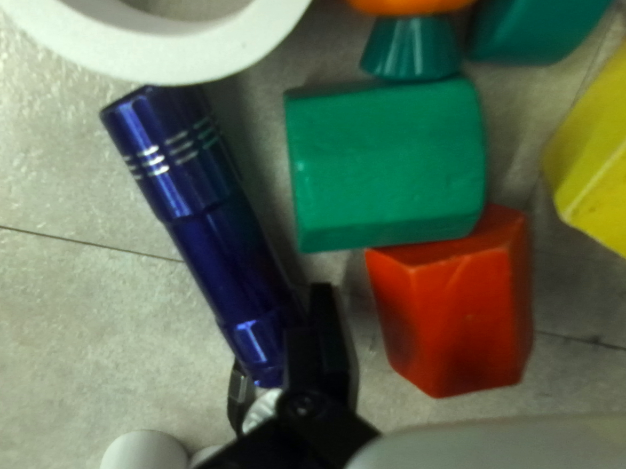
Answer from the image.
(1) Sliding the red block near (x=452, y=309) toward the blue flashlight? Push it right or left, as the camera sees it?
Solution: Left
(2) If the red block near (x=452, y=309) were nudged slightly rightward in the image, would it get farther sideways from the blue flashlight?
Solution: Yes
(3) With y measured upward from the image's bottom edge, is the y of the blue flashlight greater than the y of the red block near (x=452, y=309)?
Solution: Yes
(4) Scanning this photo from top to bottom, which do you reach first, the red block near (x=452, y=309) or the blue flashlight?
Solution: The blue flashlight
